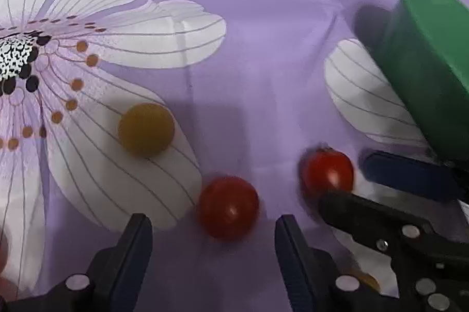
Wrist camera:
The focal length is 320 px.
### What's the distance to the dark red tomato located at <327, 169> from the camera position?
It's roughly 15.0 cm from the lens.

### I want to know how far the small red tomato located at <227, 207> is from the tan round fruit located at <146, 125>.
Approximately 5.1 cm.

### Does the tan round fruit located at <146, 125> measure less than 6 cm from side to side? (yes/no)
Yes.

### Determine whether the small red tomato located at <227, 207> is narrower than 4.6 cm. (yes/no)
Yes.

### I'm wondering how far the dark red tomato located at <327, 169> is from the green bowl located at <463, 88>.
I'd say 9.1 cm.

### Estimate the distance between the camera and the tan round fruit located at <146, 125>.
It's 13.9 cm away.

